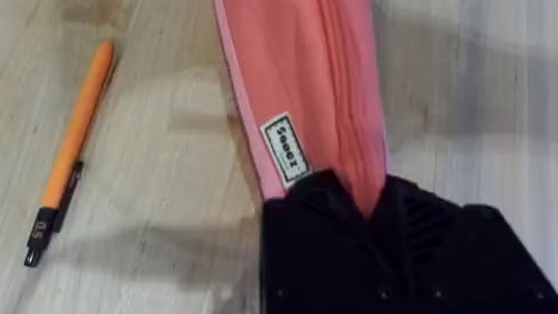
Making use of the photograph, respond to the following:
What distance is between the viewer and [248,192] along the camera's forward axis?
25.9cm

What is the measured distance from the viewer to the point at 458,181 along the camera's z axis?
0.919ft

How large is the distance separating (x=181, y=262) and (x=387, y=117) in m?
0.163

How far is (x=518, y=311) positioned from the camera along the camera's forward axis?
115 mm

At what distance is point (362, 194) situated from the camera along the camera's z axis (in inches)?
7.00

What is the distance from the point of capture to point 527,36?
0.322 m

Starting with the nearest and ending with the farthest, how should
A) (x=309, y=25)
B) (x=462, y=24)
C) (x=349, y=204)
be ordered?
(x=349, y=204) → (x=309, y=25) → (x=462, y=24)

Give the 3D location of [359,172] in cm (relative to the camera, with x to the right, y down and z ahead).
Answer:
(3.3, 0.6, 17.8)

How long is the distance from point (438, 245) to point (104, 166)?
192mm

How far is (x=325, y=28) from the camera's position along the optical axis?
0.189 m

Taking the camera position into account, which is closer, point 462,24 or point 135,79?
point 135,79

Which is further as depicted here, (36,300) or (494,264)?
(36,300)

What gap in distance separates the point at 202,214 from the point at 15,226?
0.353 ft

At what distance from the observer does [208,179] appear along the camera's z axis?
257mm

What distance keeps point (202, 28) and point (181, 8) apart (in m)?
0.021

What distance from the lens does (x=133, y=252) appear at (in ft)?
0.784

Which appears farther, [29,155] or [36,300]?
[29,155]

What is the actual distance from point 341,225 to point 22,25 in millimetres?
253

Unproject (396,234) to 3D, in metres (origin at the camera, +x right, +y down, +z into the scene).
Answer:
(0.043, 0.028, 0.158)

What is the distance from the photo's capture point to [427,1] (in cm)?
31.9

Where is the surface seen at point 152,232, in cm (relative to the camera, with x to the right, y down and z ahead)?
(-7.4, 4.4, 24.4)

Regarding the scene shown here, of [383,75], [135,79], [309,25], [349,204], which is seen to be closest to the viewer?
[349,204]

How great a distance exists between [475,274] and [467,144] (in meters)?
0.170
